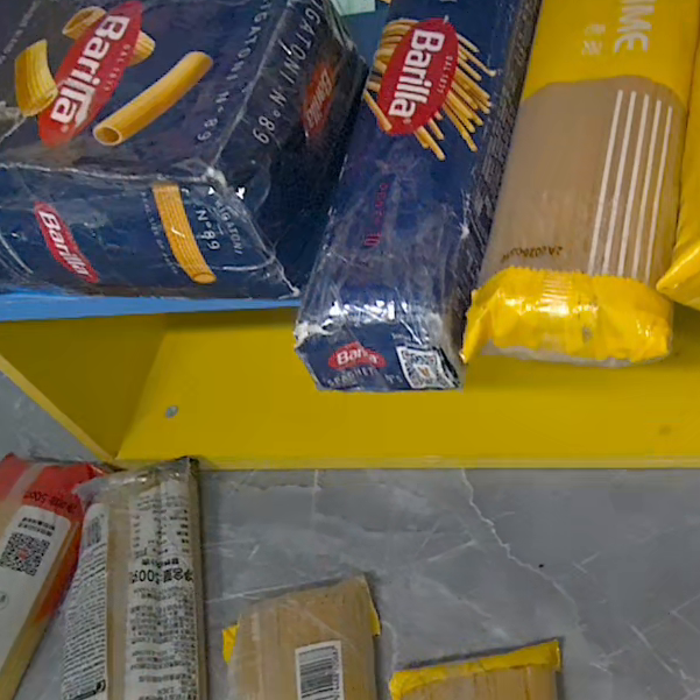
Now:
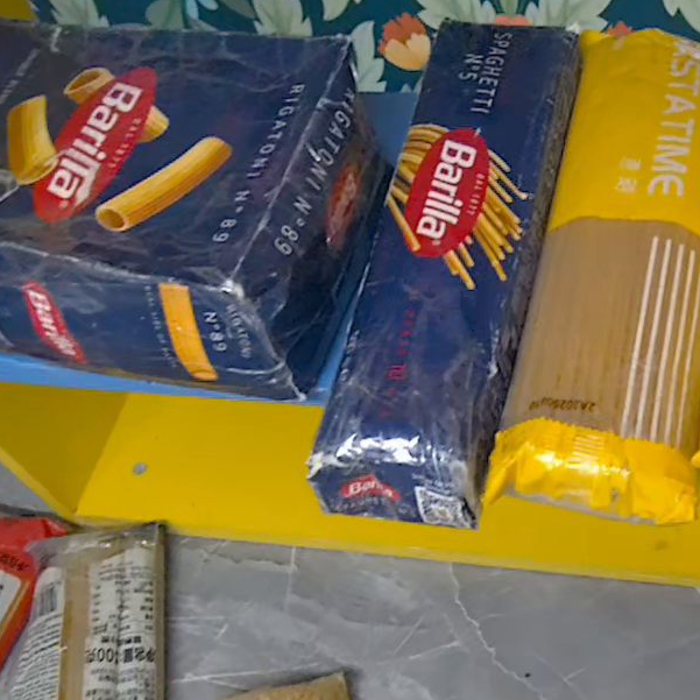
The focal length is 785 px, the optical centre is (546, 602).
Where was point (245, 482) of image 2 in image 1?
[265, 409]
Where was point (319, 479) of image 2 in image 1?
[307, 349]
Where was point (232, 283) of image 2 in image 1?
[214, 171]
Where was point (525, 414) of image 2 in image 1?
[498, 267]
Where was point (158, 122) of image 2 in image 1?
[146, 45]
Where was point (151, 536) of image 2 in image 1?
[184, 469]
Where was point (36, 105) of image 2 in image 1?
[39, 48]
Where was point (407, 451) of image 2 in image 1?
[384, 310]
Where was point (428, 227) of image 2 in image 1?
[399, 108]
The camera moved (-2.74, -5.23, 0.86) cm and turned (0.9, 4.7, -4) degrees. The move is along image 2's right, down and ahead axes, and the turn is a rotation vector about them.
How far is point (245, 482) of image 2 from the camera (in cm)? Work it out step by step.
Match in image 1: (265, 409)
Lens distortion: small, but non-square pixels can throw off triangulation
Depth ≈ 49.8 cm
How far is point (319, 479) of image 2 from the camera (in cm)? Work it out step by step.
Match in image 1: (307, 349)
Lens distortion: small, but non-square pixels can throw off triangulation
Depth ≈ 29.1 cm
